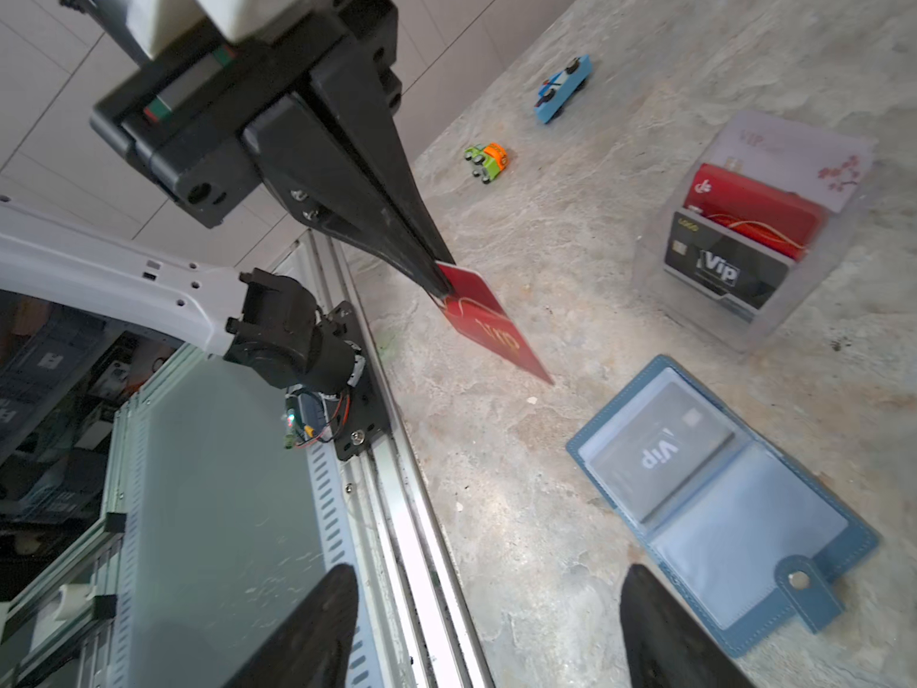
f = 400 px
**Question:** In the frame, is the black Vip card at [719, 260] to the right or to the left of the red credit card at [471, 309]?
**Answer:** right

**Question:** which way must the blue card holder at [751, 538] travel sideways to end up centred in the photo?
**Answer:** left

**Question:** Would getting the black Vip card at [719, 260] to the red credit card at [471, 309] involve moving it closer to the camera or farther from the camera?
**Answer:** closer

